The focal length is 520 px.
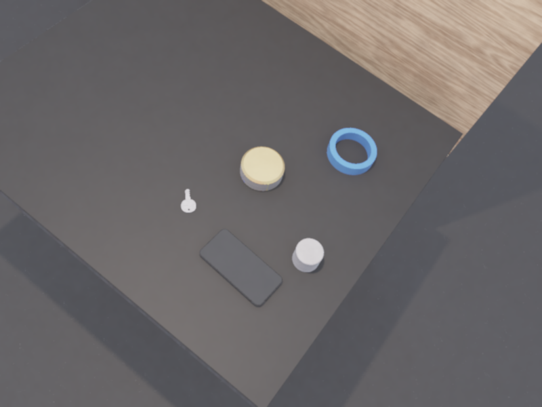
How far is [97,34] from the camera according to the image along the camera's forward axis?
3.715 ft

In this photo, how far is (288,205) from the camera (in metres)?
1.007

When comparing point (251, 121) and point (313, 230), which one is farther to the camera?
point (251, 121)

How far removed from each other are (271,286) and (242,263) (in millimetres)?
66

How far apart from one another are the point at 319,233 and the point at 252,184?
16.0cm

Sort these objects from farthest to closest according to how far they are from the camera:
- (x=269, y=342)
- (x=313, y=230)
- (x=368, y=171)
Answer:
(x=368, y=171), (x=313, y=230), (x=269, y=342)

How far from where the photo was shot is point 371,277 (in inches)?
76.96

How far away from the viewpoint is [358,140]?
109.5 centimetres

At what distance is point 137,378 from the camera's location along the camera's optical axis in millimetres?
1683

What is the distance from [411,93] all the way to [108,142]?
74.3 cm

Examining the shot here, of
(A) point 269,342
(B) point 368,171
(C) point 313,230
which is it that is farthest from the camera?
(B) point 368,171

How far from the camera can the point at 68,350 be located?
1.693 metres

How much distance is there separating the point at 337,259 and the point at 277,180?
189 millimetres

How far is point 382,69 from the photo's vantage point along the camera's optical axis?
4.262ft

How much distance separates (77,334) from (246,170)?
106.7 cm

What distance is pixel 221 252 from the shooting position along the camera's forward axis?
0.936m

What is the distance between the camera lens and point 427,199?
2144mm

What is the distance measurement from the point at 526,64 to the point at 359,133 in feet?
6.350

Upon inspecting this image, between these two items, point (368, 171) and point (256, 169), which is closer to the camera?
point (256, 169)

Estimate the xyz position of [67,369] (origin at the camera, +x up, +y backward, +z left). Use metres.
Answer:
(-0.534, -1.667, 0.656)

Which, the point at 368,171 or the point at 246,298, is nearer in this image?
the point at 246,298

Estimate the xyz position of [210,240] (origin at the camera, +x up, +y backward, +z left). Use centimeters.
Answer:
(-6.7, -94.5, 11.1)

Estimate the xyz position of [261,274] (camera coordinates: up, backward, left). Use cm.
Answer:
(-12.7, -92.7, 1.8)
